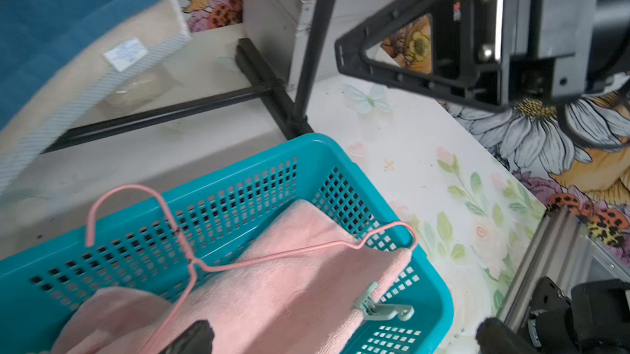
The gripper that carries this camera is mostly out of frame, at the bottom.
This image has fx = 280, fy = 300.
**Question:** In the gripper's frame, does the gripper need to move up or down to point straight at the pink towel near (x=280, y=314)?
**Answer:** down

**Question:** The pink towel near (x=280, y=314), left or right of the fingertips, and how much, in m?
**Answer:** 0.073 m to the left

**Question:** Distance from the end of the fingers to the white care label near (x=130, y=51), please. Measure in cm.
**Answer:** 33.8 cm

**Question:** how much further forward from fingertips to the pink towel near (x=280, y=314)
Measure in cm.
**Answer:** 13.7 cm

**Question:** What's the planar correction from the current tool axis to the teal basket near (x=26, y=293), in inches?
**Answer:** 9.8 in to the left; 3.2 in down

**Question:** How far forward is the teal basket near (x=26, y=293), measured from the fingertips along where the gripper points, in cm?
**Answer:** 9.0 cm

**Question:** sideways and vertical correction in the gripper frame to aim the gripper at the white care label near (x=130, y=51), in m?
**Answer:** 0.223 m to the left; 0.072 m up

